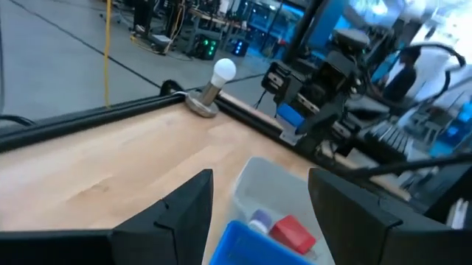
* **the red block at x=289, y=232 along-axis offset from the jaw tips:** 7 in
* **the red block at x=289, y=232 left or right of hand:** Right
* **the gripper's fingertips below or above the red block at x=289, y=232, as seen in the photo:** Above
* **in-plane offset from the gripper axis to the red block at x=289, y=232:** Right 3 in, down 8 in
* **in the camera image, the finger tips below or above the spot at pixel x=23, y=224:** Above
